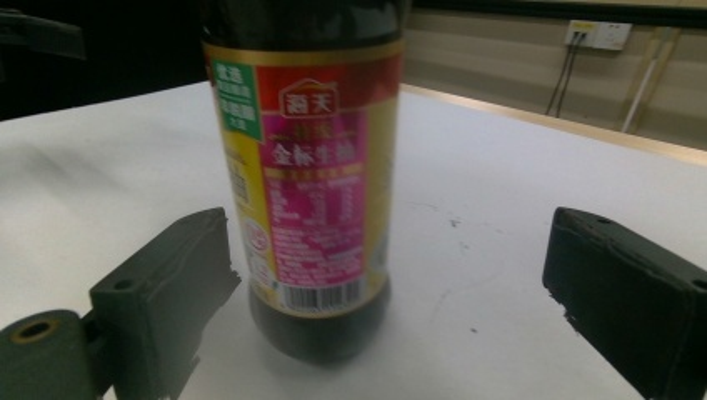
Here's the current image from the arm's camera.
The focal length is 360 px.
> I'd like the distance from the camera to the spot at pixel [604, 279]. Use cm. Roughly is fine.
8 centimeters or so.
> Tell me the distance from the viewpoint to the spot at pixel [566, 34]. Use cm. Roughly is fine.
124 centimeters.
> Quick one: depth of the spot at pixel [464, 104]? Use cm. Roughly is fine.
Close to 52 centimeters.
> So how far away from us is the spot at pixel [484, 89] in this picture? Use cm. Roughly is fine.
Estimated at 150 centimeters.
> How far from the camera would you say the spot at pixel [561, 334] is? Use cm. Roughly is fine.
Approximately 17 centimeters.
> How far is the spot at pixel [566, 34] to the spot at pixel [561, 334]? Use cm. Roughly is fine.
Just about 139 centimeters.
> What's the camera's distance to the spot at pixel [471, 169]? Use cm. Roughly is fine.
About 31 centimeters from the camera.
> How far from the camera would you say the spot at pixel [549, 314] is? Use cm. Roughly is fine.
Maybe 18 centimeters.
